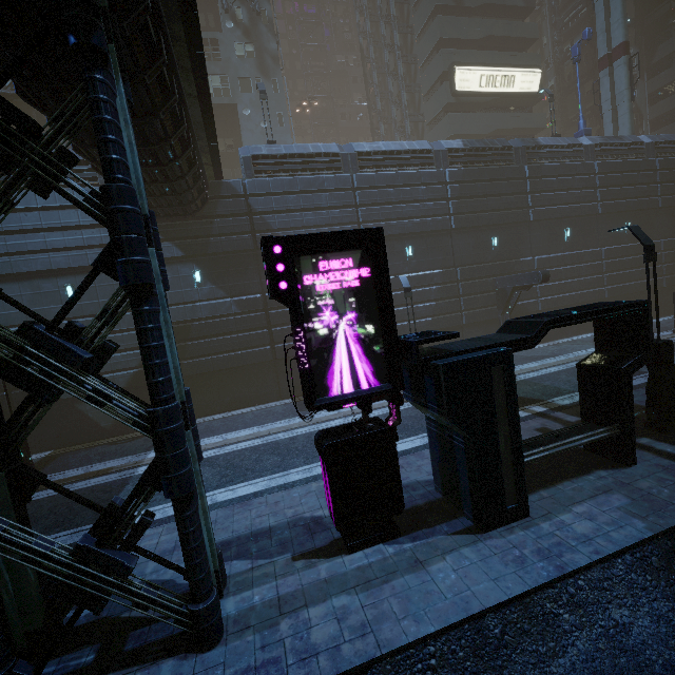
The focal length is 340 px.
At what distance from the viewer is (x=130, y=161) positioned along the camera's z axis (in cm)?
478

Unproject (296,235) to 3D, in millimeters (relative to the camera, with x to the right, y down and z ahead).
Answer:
(-718, -1800, 5969)

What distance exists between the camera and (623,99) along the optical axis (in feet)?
91.4

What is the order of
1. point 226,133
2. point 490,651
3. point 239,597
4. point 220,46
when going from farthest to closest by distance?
1. point 226,133
2. point 220,46
3. point 239,597
4. point 490,651

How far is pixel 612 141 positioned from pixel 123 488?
117ft

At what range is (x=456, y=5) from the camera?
32.8m

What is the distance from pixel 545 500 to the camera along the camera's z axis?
7141mm

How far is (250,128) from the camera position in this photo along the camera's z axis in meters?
30.9

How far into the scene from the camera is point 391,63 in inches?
1630

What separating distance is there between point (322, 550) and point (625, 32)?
4245 cm

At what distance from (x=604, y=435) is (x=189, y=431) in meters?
8.92

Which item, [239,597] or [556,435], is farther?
[556,435]

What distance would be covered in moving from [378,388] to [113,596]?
630 cm

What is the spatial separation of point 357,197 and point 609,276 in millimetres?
19597

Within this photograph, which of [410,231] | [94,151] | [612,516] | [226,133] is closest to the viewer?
[612,516]

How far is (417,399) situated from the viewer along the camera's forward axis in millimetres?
7129

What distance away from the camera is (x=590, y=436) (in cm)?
762

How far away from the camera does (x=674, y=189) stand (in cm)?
2572

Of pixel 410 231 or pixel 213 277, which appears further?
pixel 410 231

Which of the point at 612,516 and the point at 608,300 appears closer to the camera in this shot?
the point at 612,516

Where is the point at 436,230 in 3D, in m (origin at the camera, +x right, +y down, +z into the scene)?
(6.03, -6.54, 20.62)

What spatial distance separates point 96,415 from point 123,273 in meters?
15.7

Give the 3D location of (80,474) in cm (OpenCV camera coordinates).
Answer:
(-949, 505, 1248)
